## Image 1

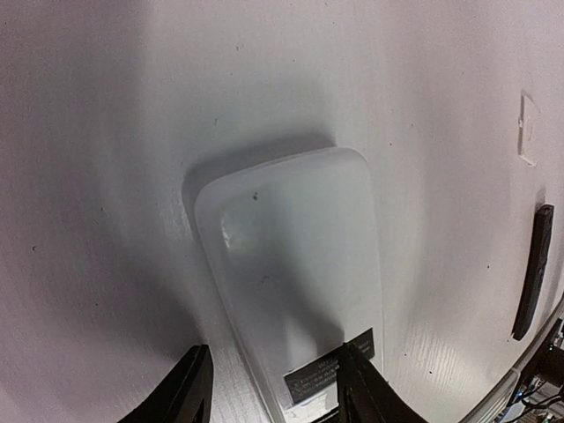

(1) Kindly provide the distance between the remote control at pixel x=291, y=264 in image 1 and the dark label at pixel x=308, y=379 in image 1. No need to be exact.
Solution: 5 centimeters.
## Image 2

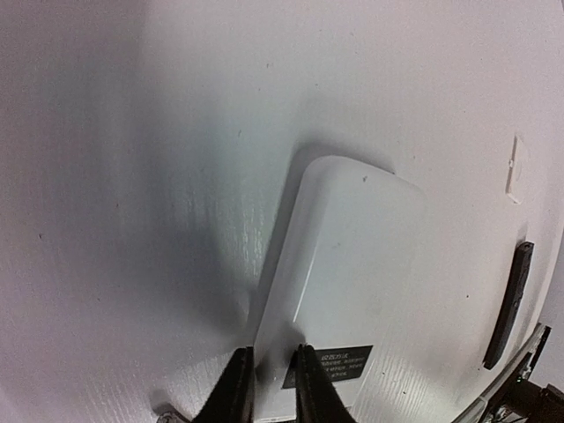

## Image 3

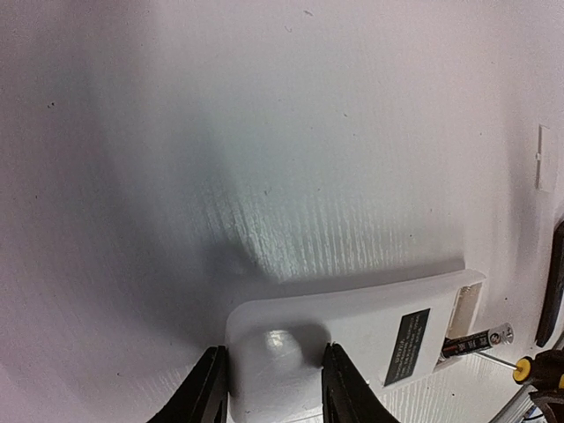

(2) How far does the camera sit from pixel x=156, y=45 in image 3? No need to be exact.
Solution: 8 centimeters.
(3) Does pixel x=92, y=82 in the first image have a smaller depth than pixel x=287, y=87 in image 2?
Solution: Yes.
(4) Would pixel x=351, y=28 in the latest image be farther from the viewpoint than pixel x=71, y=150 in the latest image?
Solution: Yes.
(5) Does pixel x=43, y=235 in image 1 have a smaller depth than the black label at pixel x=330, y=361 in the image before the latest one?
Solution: Yes.
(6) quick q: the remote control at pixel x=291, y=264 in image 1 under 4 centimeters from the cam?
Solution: No.
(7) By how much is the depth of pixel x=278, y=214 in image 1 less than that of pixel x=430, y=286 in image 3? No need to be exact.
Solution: 4 centimeters.
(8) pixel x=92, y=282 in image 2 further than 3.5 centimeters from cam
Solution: Yes.
